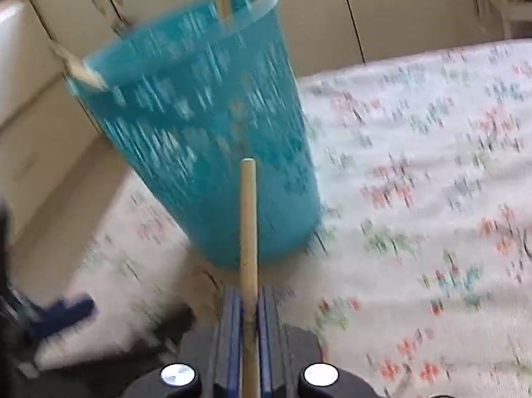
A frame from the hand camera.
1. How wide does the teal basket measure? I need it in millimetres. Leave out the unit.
106
